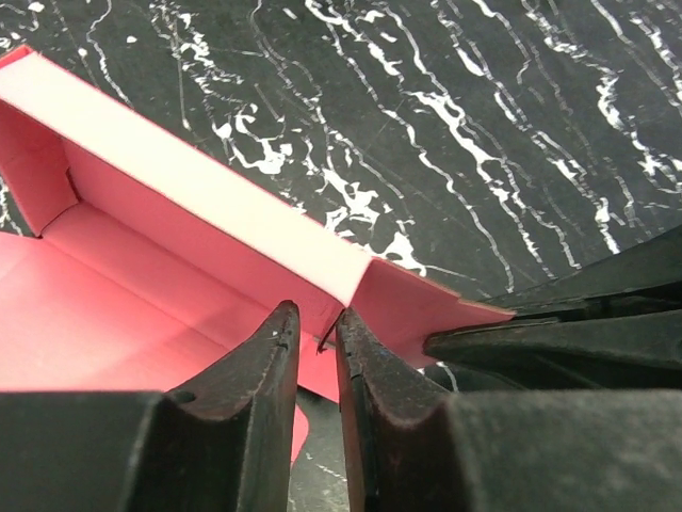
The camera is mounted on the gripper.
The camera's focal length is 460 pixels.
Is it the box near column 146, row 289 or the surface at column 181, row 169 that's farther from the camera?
That would be the box near column 146, row 289.
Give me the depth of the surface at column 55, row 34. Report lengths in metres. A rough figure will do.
Its depth is about 0.23 m.
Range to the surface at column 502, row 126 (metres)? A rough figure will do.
The depth is 0.32 m.
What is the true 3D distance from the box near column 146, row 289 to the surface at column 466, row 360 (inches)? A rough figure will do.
Approximately 5 in.
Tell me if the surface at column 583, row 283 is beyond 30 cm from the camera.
No
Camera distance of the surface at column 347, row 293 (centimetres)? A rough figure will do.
That's 13 cm.
